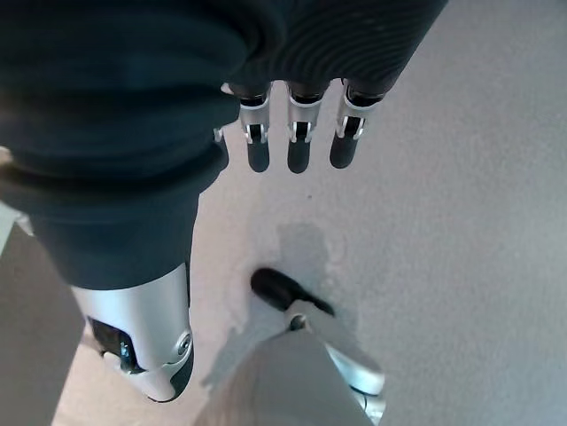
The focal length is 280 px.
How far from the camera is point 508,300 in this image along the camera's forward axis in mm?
575

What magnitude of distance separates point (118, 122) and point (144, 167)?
1.2 centimetres

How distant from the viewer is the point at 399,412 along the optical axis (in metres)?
0.569

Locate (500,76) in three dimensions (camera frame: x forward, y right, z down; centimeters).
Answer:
(64.8, 53.7, -34.7)

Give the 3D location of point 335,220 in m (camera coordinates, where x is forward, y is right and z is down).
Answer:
(0.641, 0.151, -0.013)

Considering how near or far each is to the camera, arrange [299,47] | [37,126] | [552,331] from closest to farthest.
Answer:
[37,126] < [299,47] < [552,331]

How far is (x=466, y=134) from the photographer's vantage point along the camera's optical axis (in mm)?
637

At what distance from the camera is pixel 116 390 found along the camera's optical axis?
0.630 meters

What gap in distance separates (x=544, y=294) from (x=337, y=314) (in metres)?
0.420

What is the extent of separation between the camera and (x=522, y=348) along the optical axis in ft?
1.834

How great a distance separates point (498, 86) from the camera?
64.5 centimetres

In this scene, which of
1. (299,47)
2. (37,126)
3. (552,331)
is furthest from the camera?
(552,331)

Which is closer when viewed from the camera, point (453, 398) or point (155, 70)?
point (155, 70)

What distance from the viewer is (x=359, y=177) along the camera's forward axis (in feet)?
2.131

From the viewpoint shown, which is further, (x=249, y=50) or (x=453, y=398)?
(x=453, y=398)

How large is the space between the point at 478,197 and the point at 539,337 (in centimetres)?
30.5

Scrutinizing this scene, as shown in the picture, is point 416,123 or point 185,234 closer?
point 185,234

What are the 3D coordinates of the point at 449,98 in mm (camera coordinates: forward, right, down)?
(653, 419, -298)

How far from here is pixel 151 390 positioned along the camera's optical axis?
0.129 meters

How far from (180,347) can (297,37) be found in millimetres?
124

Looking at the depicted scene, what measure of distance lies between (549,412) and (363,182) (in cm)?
58.7

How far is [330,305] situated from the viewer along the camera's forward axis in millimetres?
614
